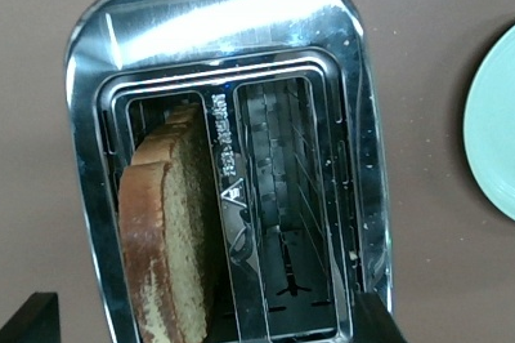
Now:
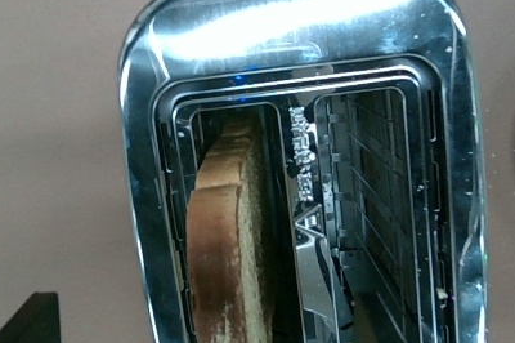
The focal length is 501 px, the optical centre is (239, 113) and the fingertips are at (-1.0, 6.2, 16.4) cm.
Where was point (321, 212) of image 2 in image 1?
[245, 185]
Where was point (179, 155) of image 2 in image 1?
[119, 138]
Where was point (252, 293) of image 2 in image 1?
[184, 256]
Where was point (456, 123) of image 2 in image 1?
[355, 105]
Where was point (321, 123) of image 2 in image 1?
[259, 112]
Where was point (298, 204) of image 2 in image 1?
[223, 179]
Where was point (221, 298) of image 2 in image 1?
[147, 255]
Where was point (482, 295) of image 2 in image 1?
[385, 255]
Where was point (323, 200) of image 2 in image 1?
[259, 180]
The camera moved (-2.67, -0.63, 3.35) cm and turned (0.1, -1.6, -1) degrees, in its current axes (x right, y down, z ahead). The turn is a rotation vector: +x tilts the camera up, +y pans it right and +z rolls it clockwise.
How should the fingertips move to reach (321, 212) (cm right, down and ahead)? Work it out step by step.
Same point in image 1: (245, 185)
Lens distortion: small
Corrected for the turn = (245, 185) rotated by (-0.1, 1.6, 1) degrees = (258, 186)
Parallax in x = 258 − 321 = -63 px
Pixels from centre = 258 − 239 = 19 px
Depth = (focal length × move right − pixels from centre × move ahead) ÷ parallax = (501 × (-2.67) − 19 × 3.35) ÷ (-63) = (-1337.67 − 63.65) ÷ (-63) = -1401.32 ÷ (-63) = 22.2 cm
Right of the camera = (x − centre x) × depth ÷ focal length = (321 − 239) × 22.2 ÷ 501 = 3.6 cm
Down from the camera = (y − centre y) × depth ÷ focal length = (212 − 113) × 22.2 ÷ 501 = 4.4 cm
Offset = (right, down, depth) − fingertips = (3.6, 4.4, 22.2) − (-1.0, 6.2, 16.4) = (4.6, -1.8, 5.8) cm
If I closed now, would that point be between the fingertips? no
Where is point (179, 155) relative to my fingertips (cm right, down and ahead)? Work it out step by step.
Same point in image 1: (119, 138)
Lens distortion: small
Corrected for the turn = (119, 138) rotated by (-0.1, 1.6, 1) degrees = (133, 137)
Parallax in x = 133 − 179 = -46 px
Pixels from centre = 133 − 239 = -106 px
Depth = (focal length × move right − pixels from centre × move ahead) ÷ parallax = (501 × (-2.67) − (-106) × 3.35) ÷ (-46) = (-1337.67 − (-355.1)) ÷ (-46) = -982.57 ÷ (-46) = 21.4 cm
Right of the camera = (x − centre x) × depth ÷ focal length = (179 − 239) × 21.4 ÷ 501 = -2.6 cm
Down from the camera = (y − centre y) × depth ÷ focal length = (155 − 113) × 21.4 ÷ 501 = 1.8 cm
Offset = (right, down, depth) − fingertips = (-2.6, 1.8, 21.4) − (-1.0, 6.2, 16.4) = (-1.6, -4.4, 5.0) cm
If I closed now, would that point be between the fingertips? no
